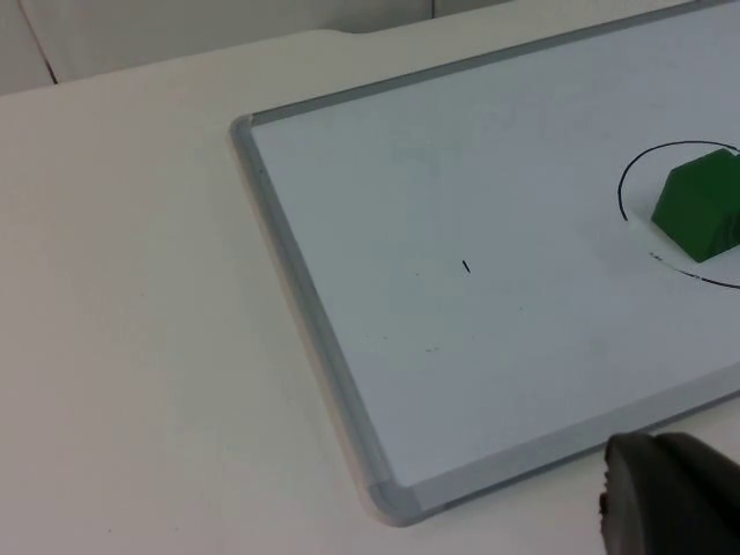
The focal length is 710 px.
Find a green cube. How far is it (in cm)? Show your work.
Location: (700, 208)
Opposite edges: (695, 160), (695, 260)
Apparent size = 260 − 160 = 100 px
Real size ≈ 6.9 cm
Distance = focal length × real size / apparent size = 710 × 6.9 / 100 = 49.0 cm
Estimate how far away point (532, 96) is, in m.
0.634
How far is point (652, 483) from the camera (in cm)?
9.8
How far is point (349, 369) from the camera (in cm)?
45.4
